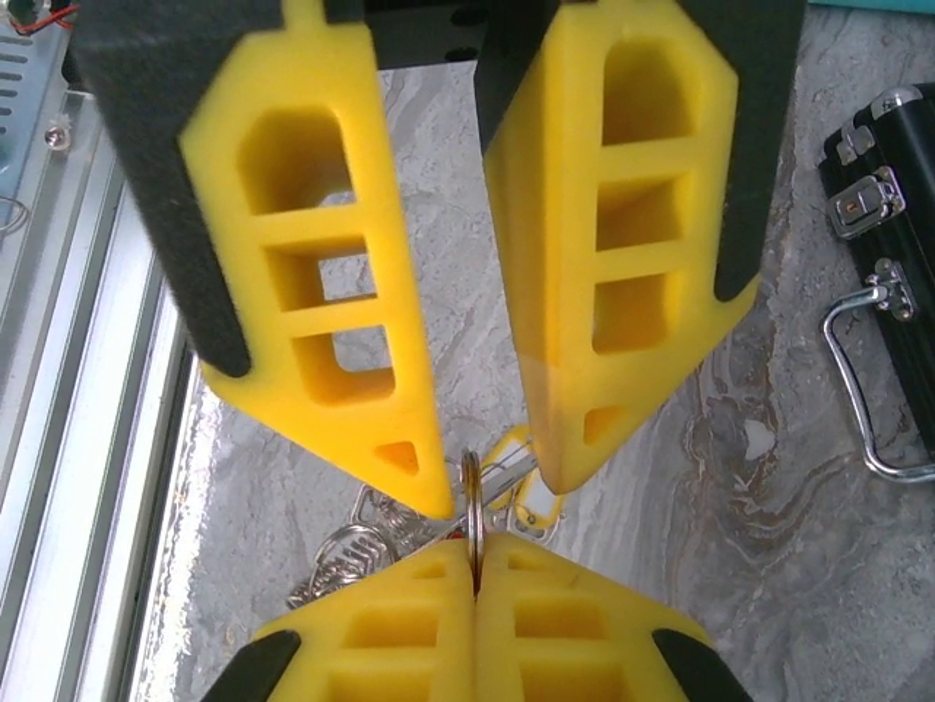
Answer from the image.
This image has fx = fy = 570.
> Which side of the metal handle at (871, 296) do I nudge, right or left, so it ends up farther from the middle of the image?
left
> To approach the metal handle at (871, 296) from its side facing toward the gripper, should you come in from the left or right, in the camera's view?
left
